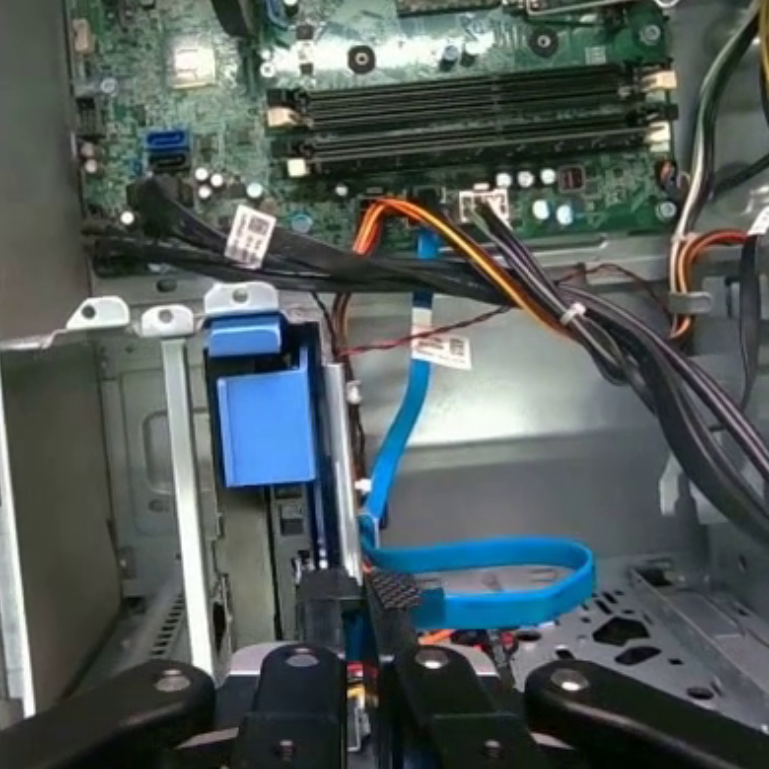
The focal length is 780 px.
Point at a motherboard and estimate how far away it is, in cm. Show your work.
Pixel: (314, 30)
Opposite edges: (69, 34), (667, 34)
Span in pixels = 667 - 69 = 598 px
True span ≈ 24.7 cm
Depth = focal length × true span / span in pixels = 780 × 24.7 / 598 = 32.2 cm
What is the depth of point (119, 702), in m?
0.102
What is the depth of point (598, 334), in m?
0.268
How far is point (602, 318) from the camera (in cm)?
27.0
